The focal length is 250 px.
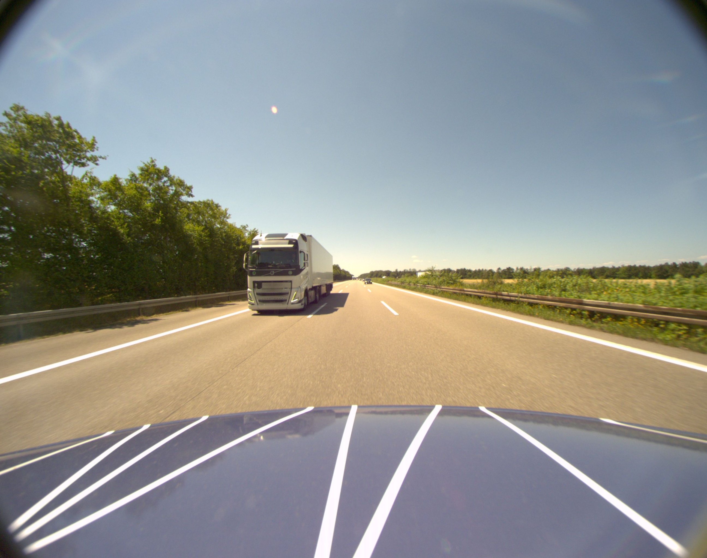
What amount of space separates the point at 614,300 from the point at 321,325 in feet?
28.4

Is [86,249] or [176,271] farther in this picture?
[176,271]

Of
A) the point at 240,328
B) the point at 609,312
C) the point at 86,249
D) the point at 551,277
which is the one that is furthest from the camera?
the point at 86,249

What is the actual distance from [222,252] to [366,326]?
19.8m

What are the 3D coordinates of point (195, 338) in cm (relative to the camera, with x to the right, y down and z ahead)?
(-472, 170, 737)

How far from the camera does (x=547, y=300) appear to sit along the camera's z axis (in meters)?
9.14

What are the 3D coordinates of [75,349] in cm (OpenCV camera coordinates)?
(-736, 179, 654)

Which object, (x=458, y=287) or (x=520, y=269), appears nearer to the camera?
(x=520, y=269)

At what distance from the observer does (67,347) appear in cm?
681

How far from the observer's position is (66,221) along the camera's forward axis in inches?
401

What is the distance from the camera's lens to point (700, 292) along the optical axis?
5.87 meters

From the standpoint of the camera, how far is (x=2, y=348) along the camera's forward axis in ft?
22.7

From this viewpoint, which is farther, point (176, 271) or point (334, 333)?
point (176, 271)

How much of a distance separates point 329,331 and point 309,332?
64 cm

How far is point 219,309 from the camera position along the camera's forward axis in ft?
48.4

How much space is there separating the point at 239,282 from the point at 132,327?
16929mm

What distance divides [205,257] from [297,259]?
1238 centimetres

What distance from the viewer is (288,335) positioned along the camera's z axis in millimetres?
7384

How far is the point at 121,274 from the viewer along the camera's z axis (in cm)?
1336

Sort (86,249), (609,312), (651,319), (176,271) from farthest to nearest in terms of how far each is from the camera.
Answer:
(176,271), (86,249), (609,312), (651,319)

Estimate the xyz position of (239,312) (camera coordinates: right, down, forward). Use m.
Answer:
(-6.20, 1.63, 13.34)

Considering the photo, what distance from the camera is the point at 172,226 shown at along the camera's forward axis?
16.3 m

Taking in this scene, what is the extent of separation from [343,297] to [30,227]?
16.6m
